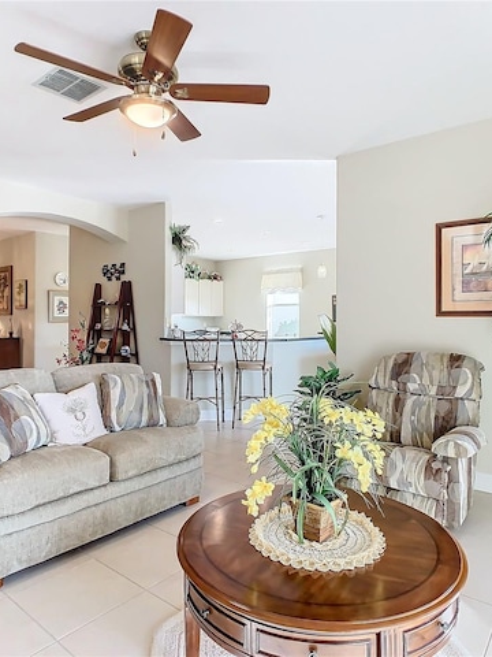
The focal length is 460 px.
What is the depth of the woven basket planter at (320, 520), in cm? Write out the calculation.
Edges: (292, 511), (345, 511)
Physical size: about 17.3 cm
Size in the image = 345 - 292 = 53 px
Distance = focal length * physical size / size in the image = 460 * 17.3 / 53 = 150.2 cm
